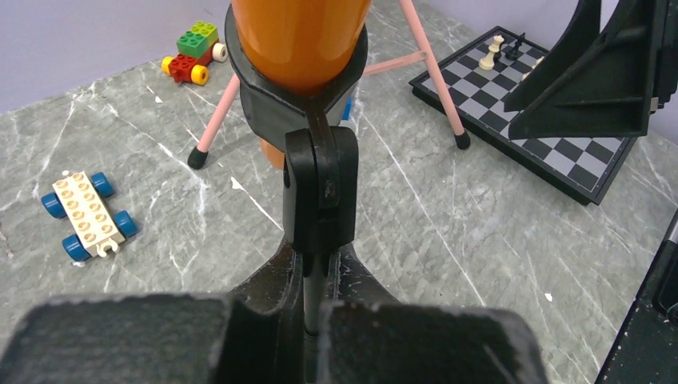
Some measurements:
**Question:** I'd like the distance from the camera to the clip near (320, 188). (Unit: meters)
**Answer:** 0.095 m

**Question:** depth of the microphone near (297, 32)
(Unit: meters)
**Answer:** 0.086 m

**Question:** Estimate the real-world distance between the microphone near (297, 32) and the clip near (320, 188). (Unit: meters)
**Answer:** 0.040 m

**Question:** Tell me the distance between pixel (414, 229) and pixel (35, 38). (Unit: meters)
**Answer:** 0.529 m

**Question:** What's the z-distance of pixel (35, 38) from the camera? (Unit: meters)
**Answer:** 0.429 m

**Question:** Is pixel (414, 229) or is pixel (331, 207) the farther one from the camera?
**Answer:** Pixel (414, 229)

**Question:** distance from camera to pixel (639, 66)? (Unit: meters)
**Answer:** 0.213 m

**Question:** Next, the distance between pixel (391, 190) and pixel (329, 46). (Unit: meters)
**Answer:** 0.362 m

